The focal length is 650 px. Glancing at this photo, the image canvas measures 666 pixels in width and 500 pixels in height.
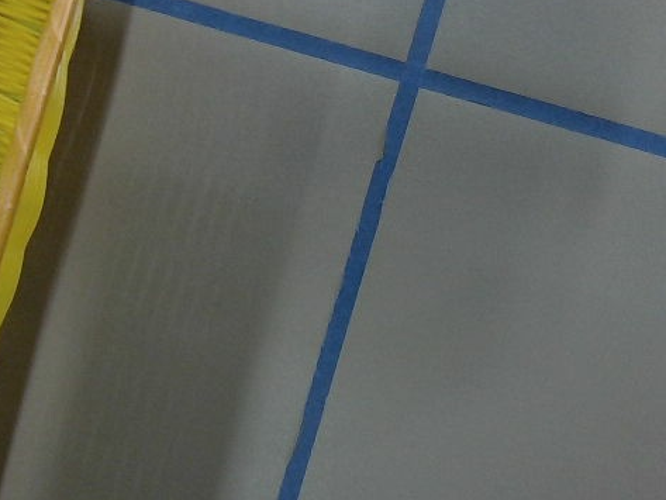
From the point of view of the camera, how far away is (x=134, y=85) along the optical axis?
324 millimetres

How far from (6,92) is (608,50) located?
0.300m

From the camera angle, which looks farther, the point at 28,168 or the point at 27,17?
the point at 27,17

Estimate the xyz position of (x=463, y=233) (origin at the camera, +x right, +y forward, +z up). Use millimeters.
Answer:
(66, 329, 9)

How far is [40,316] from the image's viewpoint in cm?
33.1

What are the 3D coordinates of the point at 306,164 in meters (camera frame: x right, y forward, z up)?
(-0.014, 0.327, 0.043)

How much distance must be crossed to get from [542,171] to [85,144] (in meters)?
0.231

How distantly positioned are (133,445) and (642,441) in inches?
10.18

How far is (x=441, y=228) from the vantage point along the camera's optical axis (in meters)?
0.329

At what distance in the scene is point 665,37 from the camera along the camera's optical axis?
323mm

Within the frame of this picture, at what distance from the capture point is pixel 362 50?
324 millimetres

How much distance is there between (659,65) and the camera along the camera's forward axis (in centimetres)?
32.3

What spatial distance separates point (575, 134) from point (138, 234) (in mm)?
225

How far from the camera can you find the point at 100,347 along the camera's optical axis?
0.332 m

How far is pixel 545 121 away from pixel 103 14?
228 millimetres

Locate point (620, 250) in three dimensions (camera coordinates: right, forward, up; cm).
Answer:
(14.5, 32.9, 0.0)

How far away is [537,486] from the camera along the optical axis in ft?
1.099

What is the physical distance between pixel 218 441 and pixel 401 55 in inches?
8.51

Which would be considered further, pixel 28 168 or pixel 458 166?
pixel 458 166

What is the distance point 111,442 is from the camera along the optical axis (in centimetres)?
33.4

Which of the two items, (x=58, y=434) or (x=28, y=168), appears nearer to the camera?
(x=28, y=168)
